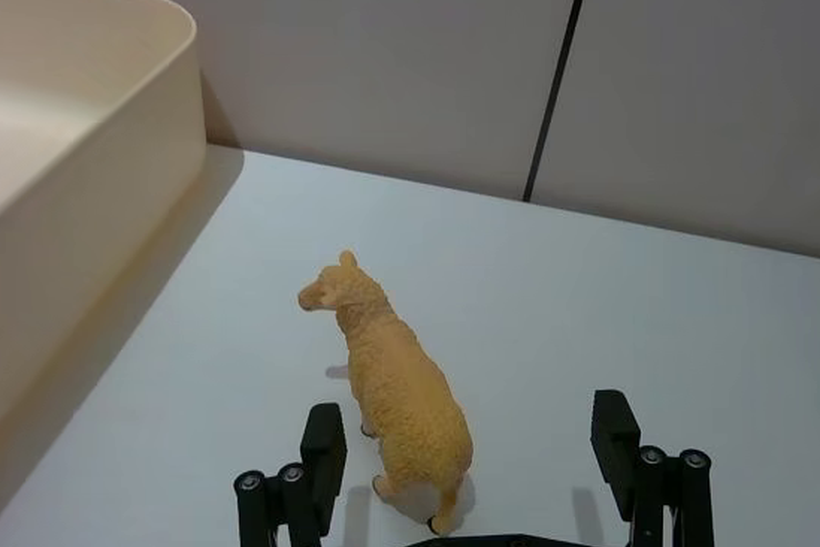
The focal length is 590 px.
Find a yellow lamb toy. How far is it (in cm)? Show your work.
Position in the image: (401, 398)
Edge pixels: (358, 407), (442, 373)
Size in pixels = √((442 − 358)² + (407 − 373)²) = 91 px
Physical size ≈ 3.0 cm
Depth = focal length × physical size / size in pixels = 590 × 3.0 / 91 = 19.5 cm
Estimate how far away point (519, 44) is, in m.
0.28
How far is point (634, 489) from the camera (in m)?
0.14
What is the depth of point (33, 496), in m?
0.20
